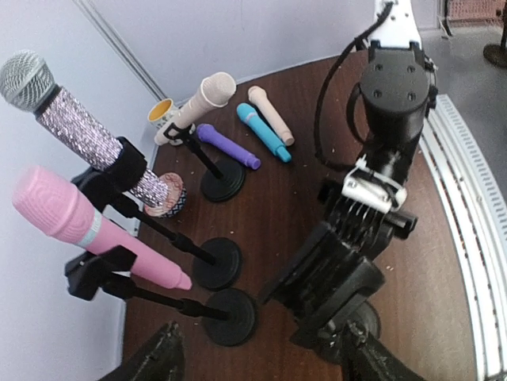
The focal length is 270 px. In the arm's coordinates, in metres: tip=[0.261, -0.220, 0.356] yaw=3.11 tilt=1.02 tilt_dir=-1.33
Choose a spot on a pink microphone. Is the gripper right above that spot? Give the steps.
Pink microphone: at (50, 202)
Where the gripper would land: (350, 338)
Error right in the picture ≈ -0.139 m
Error up in the picture ≈ 0.068 m
Picture right, in the arm's axes = (cos(yaw), sin(yaw)) = (cos(3.11), sin(3.11)) = (-1.000, 0.032)
Picture up, in the arm's axes = (-sin(yaw), cos(yaw)) = (-0.032, -1.000)
Move = error right × picture right + error up × picture up = -0.139 × (-1.000, 0.032) + 0.068 × (-0.032, -1.000) = (0.137, -0.072) m
Goal = tip + move = (0.261, -0.220) + (0.137, -0.072) = (0.398, -0.292) m
Distance to move = √(0.137² + (-0.072)²) = 0.155 m
Lined up (within 0.02 m)? 0.155 ≥ 0.02, so no
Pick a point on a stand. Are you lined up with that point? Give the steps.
Stand: at (230, 313)
Where the gripper would land: (350, 338)
Error right in the picture ≈ -0.201 m
Error up in the picture ≈ 0.052 m
Picture right, in the arm's axes = (cos(yaw), sin(yaw)) = (cos(3.11), sin(3.11)) = (-1.000, 0.032)
Picture up, in the arm's axes = (-sin(yaw), cos(yaw)) = (-0.032, -1.000)
Move = error right × picture right + error up × picture up = -0.201 × (-1.000, 0.032) + 0.052 × (-0.032, -1.000) = (0.199, -0.058) m
Goal = tip + move = (0.261, -0.220) + (0.199, -0.058) = (0.460, -0.278) m
Distance to move = √(0.199² + (-0.058)²) = 0.207 m
Lined up (within 0.02 m)? 0.207 ≥ 0.02, so no
